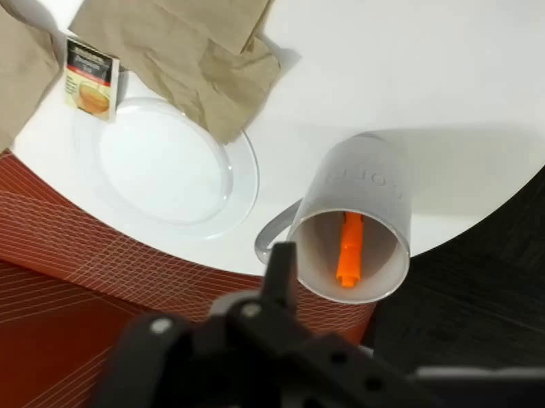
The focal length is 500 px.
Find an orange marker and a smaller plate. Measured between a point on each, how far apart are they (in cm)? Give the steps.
Orange marker: pixel (351, 227), depth ≈ 40.2 cm
Smaller plate: pixel (175, 179), depth ≈ 49.0 cm
Difference in the image plane ≈ 17.4 cm
Depth difference = 49.0 − 40.2 = 8.8 cm
Distance = √(difference in the image plane² + depth difference²) = √(17.4² + 8.8²) = 19.5 cm
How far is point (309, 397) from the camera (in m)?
0.091
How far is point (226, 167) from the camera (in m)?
0.472
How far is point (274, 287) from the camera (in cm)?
12.7
